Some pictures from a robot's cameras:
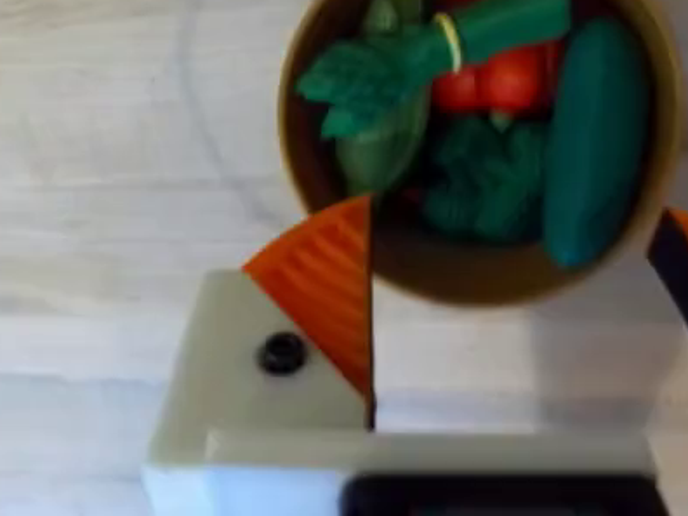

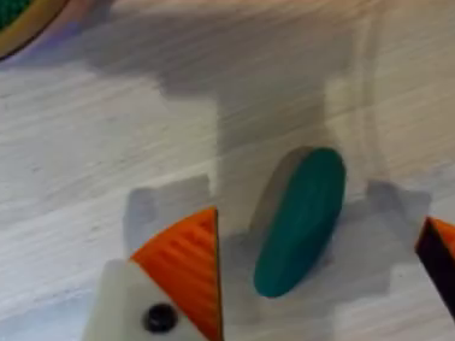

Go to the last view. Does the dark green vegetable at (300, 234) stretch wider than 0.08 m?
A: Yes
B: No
B

